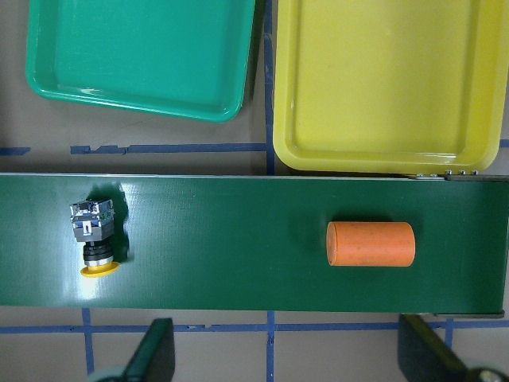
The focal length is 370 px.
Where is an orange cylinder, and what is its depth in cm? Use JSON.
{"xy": [355, 243], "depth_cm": 37.3}
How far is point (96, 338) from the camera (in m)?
0.494
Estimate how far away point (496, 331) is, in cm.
48.8
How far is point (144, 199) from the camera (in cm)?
39.7
